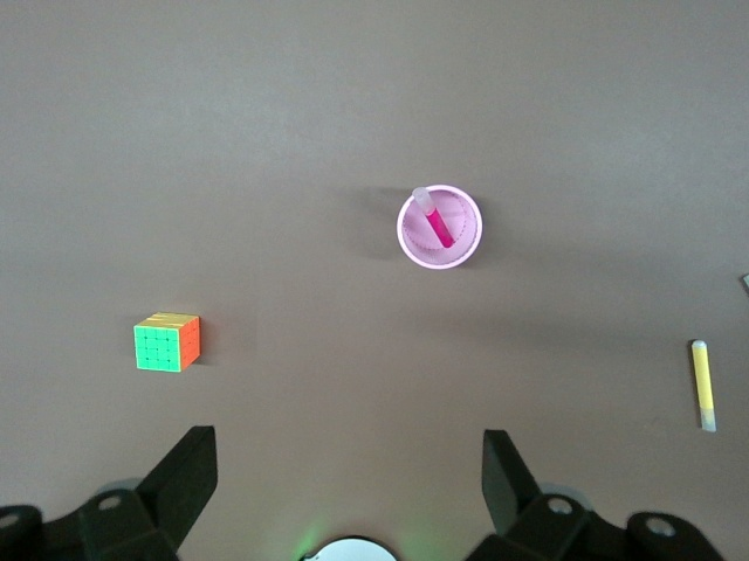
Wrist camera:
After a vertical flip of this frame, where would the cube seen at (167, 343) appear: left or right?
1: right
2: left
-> 2
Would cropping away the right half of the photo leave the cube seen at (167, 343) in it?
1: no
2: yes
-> 2
